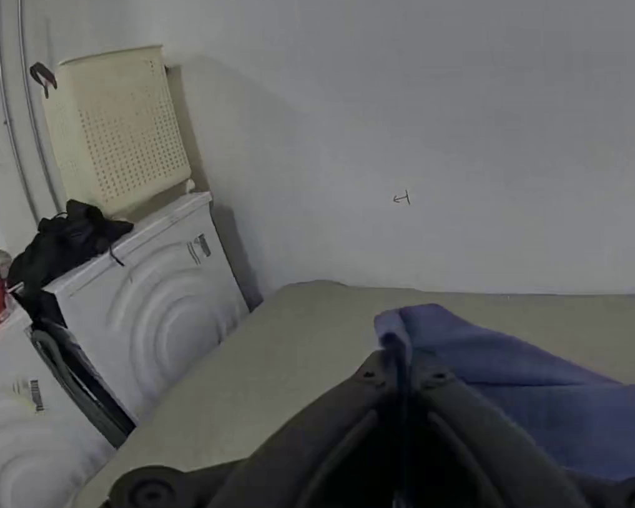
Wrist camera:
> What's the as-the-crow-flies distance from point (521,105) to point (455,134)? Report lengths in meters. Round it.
It's about 0.17 m.
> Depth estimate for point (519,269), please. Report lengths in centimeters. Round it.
Around 81 cm.
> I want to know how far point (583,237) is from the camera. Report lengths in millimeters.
It's 687 mm away.
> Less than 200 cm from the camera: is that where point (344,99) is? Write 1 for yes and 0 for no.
1
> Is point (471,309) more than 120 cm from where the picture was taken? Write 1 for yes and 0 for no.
0
